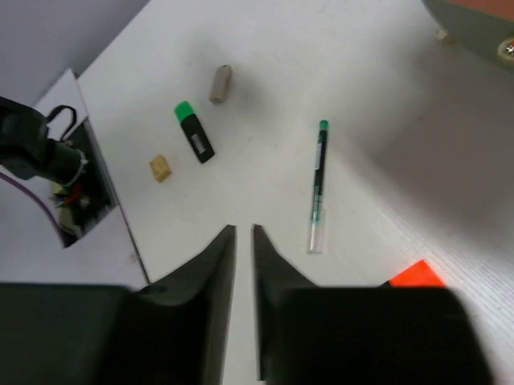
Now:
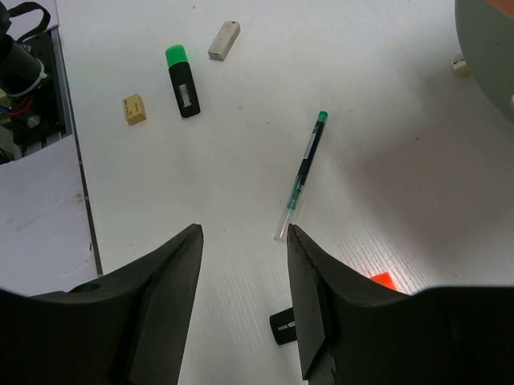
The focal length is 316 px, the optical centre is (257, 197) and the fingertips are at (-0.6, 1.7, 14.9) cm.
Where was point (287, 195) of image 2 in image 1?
[308, 208]
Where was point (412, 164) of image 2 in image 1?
[422, 144]
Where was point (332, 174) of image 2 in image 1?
[346, 176]
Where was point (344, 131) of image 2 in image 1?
[347, 132]
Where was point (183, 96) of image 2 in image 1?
[197, 145]
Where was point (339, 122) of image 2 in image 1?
[340, 125]
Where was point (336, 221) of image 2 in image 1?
[361, 221]
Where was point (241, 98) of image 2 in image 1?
[247, 130]
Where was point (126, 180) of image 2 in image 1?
[167, 231]
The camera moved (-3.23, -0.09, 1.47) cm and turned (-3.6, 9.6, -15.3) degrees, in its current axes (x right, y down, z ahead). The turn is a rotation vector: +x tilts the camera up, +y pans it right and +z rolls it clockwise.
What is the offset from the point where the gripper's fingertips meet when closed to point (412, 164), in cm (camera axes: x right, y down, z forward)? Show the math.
In image 1: (422, 144)
Lens distortion: small
With the camera's turn undone = (422, 144) rotated by (3.6, -9.6, 15.3) degrees = (371, 164)
Parallax in x = 371 - 412 = -41 px
Pixels from centre = 371 - 257 = 114 px
Depth = (focal length * move right - pixels from centre * move ahead) / parallax = (316 * (-3.23) - 114 * 1.47) / (-41) = (-1020.68 - 167.58) / (-41) = -1188.26 / (-41) = 29.0 cm
Right of the camera ~ 14.4 cm
Down from the camera ~ -3.1 cm
Offset = (right, down, depth) - fingertips = (14.4, -3.1, 29.0) - (-0.6, 1.7, 14.9) = (15.0, -4.8, 14.1) cm
Between the fingers? no
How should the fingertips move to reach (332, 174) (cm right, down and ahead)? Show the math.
In image 1: (346, 176)
Lens distortion: small
With the camera's turn undone = (346, 176) rotated by (3.6, -9.6, 15.3) degrees = (297, 174)
Parallax in x = 297 - 332 = -35 px
Pixels from centre = 297 - 257 = 40 px
Depth = (focal length * move right - pixels from centre * move ahead) / parallax = (316 * (-3.23) - 40 * 1.47) / (-35) = (-1020.68 - 58.8) / (-35) = -1079.48 / (-35) = 30.8 cm
Right of the camera = (x - centre x) * depth / focal length = (332 - 257) * 30.8 / 316 = 7.3 cm
Down from the camera = (y - centre y) * depth / focal length = (174 - 197) * 30.8 / 316 = -2.2 cm
Offset = (right, down, depth) - fingertips = (7.3, -2.2, 30.8) - (-0.6, 1.7, 14.9) = (7.9, -3.9, 15.9) cm
Between the fingers? no
